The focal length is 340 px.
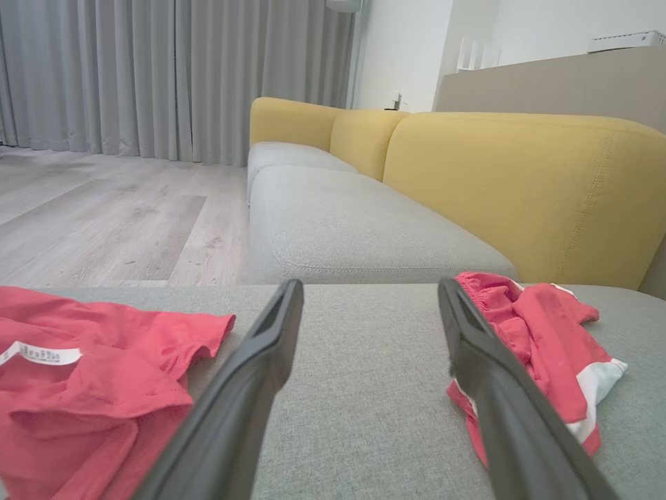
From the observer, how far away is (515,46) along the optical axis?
63.60 inches

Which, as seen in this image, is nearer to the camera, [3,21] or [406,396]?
[406,396]

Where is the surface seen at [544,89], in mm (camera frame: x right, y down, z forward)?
(738, -566, 1121)

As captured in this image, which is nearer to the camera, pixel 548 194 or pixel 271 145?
pixel 548 194

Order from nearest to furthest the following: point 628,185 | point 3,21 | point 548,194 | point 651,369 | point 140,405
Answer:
point 140,405, point 651,369, point 628,185, point 548,194, point 3,21

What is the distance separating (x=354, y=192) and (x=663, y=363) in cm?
90.0

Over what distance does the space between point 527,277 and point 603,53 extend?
0.739 metres

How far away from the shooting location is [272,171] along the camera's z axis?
1403 millimetres

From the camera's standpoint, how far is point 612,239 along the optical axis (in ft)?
2.182

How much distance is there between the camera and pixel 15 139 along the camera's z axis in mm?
3096

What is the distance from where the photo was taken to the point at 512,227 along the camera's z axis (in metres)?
0.817

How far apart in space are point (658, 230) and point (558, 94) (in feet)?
1.981

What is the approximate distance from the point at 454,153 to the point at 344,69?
111.95 inches

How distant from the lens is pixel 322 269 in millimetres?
614

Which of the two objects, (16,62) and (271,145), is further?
(16,62)

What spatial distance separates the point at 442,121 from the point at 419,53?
1.053 meters

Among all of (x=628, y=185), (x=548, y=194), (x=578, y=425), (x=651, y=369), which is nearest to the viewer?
(x=578, y=425)

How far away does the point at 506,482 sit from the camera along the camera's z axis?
57mm

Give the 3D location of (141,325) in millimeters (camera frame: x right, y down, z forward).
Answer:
(-170, 67, 315)

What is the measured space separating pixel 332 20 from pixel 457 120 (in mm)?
2812

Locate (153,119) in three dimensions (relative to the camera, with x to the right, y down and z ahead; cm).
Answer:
(-162.8, -119.5, 329.3)

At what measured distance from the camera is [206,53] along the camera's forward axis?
319.5 centimetres

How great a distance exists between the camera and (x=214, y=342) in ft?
0.925
